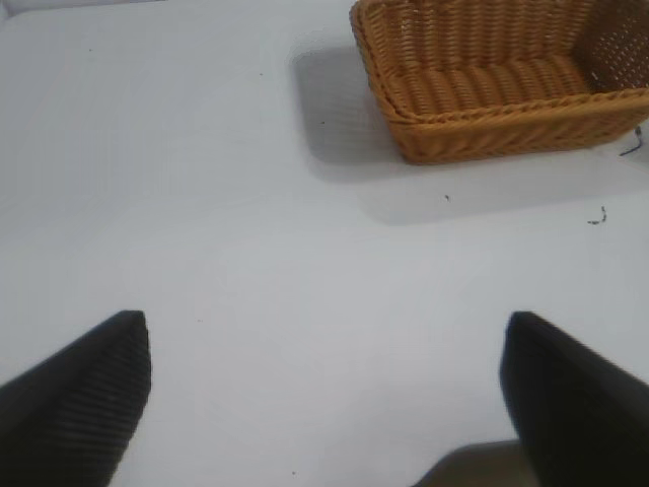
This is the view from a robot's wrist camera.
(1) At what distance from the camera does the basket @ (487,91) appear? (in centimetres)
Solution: 49.7 centimetres
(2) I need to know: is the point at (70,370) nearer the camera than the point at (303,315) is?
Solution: yes
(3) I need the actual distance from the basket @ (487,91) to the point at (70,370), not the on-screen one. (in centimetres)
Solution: 47.5 centimetres
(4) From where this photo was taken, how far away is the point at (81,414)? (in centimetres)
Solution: 9.3 centimetres
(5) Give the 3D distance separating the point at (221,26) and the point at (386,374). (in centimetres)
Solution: 41.8 centimetres
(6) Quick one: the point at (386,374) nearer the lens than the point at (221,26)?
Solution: yes
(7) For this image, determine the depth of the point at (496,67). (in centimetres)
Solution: 52.0 centimetres
